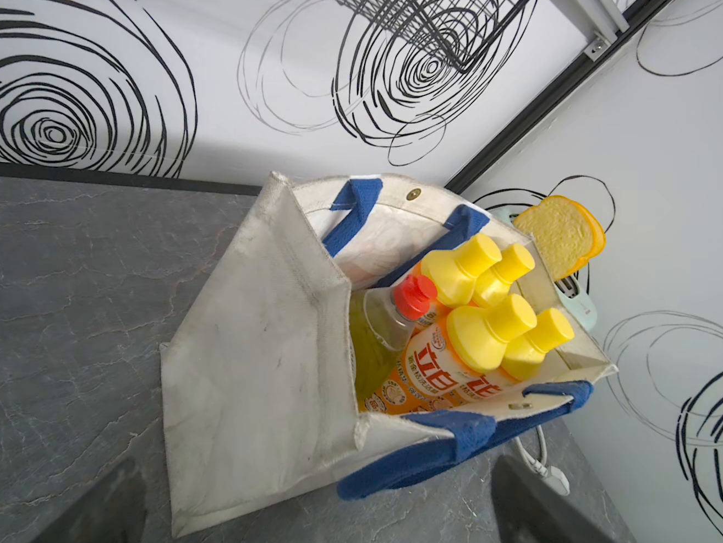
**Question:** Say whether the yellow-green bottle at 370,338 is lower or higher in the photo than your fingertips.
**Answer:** Higher.

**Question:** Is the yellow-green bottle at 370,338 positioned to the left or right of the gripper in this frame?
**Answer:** Right.

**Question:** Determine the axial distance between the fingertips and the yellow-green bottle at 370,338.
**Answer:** About 19.0 centimetres.

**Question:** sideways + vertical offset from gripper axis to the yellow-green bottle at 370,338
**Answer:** 4.6 centimetres right; 11.0 centimetres down.

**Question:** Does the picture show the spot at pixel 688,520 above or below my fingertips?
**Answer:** Below.

